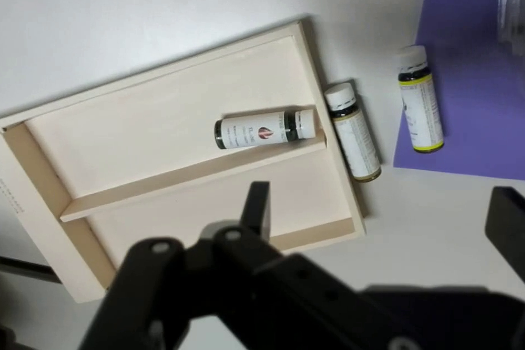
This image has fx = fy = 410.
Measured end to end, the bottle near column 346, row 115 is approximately 81 millimetres.
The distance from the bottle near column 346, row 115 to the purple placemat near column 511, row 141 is 137 millimetres.
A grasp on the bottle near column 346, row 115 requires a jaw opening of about 24 millimetres.
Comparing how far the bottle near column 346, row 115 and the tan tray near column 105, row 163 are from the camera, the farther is the tan tray.
